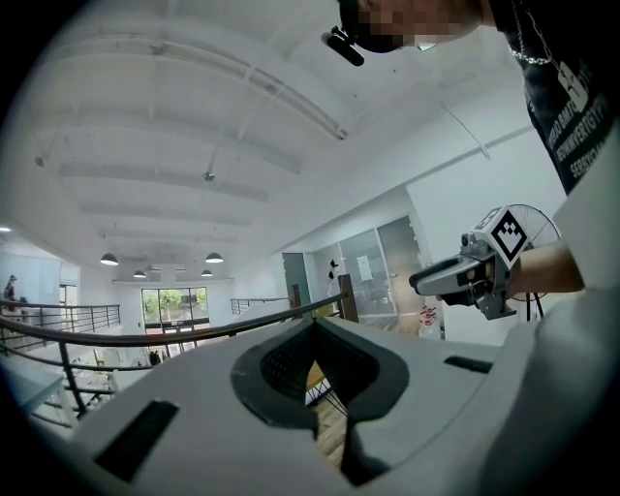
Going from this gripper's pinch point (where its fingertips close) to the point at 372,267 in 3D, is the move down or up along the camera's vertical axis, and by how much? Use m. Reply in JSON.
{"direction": "down", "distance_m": 0.563}

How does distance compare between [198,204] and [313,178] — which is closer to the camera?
[313,178]

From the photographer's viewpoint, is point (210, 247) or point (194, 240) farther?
point (210, 247)

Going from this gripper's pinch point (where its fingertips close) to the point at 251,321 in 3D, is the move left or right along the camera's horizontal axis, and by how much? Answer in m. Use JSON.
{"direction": "left", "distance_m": 0.539}

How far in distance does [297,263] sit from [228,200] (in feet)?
10.084

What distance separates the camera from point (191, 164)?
233.9cm

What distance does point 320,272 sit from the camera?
216.90 inches

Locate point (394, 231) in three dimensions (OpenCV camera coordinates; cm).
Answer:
(224.3, -42.6, 367.4)

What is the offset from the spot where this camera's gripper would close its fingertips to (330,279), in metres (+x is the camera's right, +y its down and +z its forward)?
(0.656, 1.121, 5.026)

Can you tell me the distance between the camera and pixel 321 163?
2664mm

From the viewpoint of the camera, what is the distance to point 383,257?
12.638 feet

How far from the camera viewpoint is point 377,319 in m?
3.605

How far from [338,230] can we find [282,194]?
207.7cm

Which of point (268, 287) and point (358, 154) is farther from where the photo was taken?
point (268, 287)

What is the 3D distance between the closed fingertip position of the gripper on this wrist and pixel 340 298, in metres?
2.180

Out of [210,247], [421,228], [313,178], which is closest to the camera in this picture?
[313,178]

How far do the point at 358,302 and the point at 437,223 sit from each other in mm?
3561

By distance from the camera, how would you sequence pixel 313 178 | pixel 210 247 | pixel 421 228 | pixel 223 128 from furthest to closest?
pixel 210 247 > pixel 421 228 > pixel 313 178 > pixel 223 128

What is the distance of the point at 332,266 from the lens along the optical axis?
5090 millimetres

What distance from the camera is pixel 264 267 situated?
4700mm

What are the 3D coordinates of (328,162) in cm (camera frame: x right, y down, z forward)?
(31.2, -158.5, 251.9)

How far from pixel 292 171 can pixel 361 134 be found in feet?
5.381

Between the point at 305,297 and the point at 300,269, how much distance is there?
1.015m

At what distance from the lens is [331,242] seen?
5091mm

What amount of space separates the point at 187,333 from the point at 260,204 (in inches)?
167.41

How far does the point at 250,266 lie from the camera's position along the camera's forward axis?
5582mm

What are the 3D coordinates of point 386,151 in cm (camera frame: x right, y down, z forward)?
(105.7, -136.5, 175.6)
